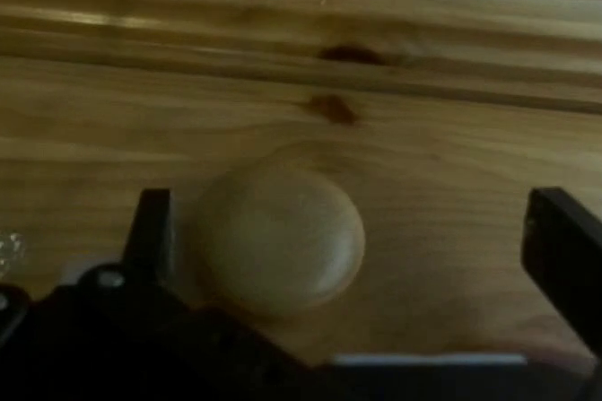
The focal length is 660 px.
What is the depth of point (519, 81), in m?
0.232
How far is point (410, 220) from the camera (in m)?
0.192
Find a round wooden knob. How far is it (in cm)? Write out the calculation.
Position in the image: (289, 239)
Opposite edges: (196, 275), (353, 202)
Apparent size = √((353 - 196)² + (275 - 202)²) = 173 px
True size ≈ 4.6 cm
Depth = focal length × true size / apparent size = 660 × 4.6 / 173 = 17.5 cm
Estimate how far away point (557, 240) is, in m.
0.145
